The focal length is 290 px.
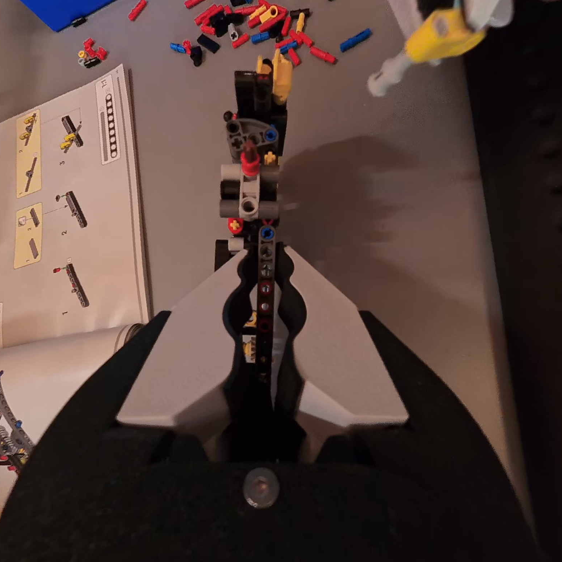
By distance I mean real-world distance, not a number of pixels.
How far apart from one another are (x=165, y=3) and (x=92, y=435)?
0.394 m

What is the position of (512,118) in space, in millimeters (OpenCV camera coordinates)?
(138, -97, 183)

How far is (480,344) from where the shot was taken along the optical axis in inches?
7.04

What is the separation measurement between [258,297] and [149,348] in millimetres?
53

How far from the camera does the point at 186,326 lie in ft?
0.289

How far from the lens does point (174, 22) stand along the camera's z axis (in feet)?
0.925

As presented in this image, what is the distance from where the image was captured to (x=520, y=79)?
186 millimetres

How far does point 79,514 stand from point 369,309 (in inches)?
6.96

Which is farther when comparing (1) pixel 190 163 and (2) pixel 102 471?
(1) pixel 190 163

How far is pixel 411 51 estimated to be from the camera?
84 mm

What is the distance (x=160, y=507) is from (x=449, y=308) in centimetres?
18.8

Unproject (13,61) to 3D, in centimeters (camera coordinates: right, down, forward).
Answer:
(-31.1, -25.4, 32.4)

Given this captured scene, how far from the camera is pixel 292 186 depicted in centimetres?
22.3

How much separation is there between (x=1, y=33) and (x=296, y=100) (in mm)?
397

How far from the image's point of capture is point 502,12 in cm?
12.3

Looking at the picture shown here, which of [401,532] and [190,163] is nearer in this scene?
[401,532]

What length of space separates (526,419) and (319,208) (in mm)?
172

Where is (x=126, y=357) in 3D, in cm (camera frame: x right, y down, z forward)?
(-4.2, 2.1, 7.6)

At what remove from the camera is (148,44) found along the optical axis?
0.284m

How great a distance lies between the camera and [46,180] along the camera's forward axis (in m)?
0.275

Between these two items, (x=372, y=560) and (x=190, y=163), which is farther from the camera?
(x=190, y=163)
